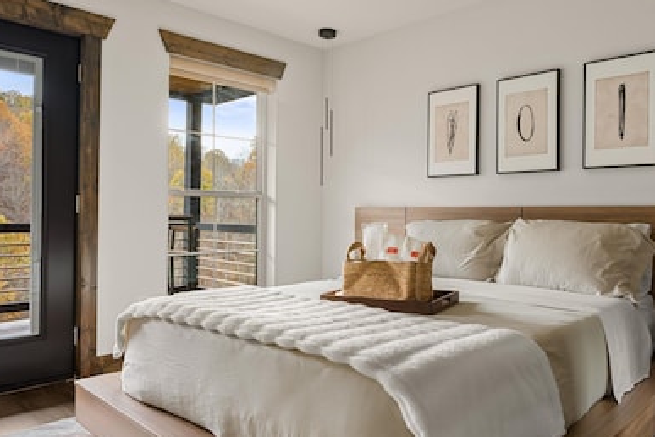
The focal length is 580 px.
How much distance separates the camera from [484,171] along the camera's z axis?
12.6 feet

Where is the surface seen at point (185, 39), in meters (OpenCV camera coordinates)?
(-0.96, -1.22, 4.08)

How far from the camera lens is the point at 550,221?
10.5 ft

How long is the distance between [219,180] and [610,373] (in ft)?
10.1

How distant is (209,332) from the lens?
2071mm

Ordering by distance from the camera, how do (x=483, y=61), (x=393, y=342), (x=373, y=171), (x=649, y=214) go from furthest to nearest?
(x=373, y=171)
(x=483, y=61)
(x=649, y=214)
(x=393, y=342)

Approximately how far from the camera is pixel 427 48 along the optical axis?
4196 mm

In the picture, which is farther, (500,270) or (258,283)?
(258,283)

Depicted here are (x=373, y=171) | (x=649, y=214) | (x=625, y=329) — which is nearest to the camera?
(x=625, y=329)

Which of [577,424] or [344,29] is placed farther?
[344,29]

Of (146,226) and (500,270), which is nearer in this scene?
(500,270)

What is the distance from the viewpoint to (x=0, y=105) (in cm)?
339

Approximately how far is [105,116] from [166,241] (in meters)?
0.90

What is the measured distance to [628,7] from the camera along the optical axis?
3.13m

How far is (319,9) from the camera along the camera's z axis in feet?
13.4

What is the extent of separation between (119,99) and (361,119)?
5.98 feet

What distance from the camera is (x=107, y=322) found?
3.74 m

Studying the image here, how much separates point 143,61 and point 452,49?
2076 mm

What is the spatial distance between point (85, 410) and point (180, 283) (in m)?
1.80

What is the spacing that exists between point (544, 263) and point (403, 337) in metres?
1.43

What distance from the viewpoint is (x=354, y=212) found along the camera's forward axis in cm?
472

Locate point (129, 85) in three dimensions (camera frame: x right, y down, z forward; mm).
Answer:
(-1245, -844, 3810)

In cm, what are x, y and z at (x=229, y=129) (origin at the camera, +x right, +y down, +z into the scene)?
(-74, -68, 453)
